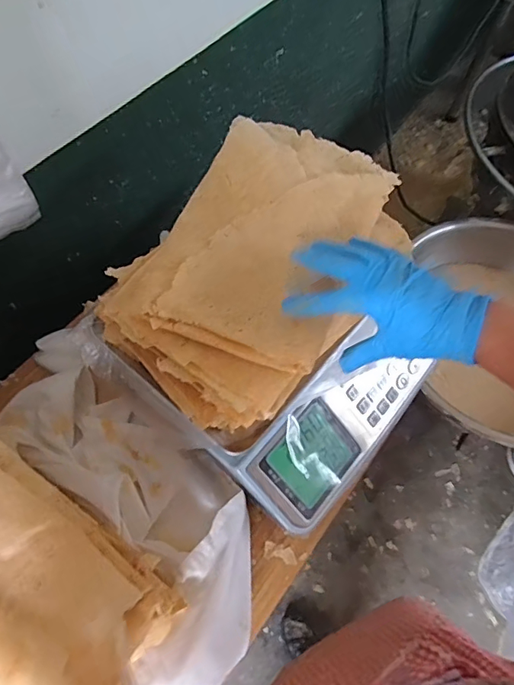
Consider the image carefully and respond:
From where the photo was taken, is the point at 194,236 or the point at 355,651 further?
the point at 355,651

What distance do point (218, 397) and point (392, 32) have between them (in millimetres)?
1311

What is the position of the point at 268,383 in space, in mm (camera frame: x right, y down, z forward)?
(10, 37, 425)

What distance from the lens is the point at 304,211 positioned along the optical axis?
0.512m

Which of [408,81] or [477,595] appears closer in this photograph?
[477,595]

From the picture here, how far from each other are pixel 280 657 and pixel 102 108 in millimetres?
1195

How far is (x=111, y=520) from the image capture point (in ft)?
1.752

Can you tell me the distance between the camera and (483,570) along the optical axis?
1.156 metres

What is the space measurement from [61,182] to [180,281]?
13.03 inches

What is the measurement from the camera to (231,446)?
19.11 inches

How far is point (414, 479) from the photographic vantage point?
1.331 meters

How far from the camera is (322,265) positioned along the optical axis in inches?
17.22

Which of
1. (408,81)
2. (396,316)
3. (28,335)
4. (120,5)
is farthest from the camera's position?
(408,81)

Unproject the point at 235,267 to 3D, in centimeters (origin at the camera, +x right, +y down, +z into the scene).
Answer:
(-2.2, -7.6, 47.9)

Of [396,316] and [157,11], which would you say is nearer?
[396,316]

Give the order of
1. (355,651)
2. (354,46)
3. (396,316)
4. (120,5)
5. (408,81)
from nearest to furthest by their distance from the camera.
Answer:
(396,316) < (120,5) < (355,651) < (354,46) < (408,81)

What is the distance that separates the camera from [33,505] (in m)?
0.412

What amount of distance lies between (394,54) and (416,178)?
625 mm

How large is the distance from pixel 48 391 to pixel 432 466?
1.120 metres

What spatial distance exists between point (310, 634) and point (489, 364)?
3.217ft

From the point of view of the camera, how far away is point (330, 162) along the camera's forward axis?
566 millimetres

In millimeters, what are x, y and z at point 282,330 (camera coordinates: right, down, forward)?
(24, -11, 444)

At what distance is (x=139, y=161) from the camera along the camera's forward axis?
738 mm
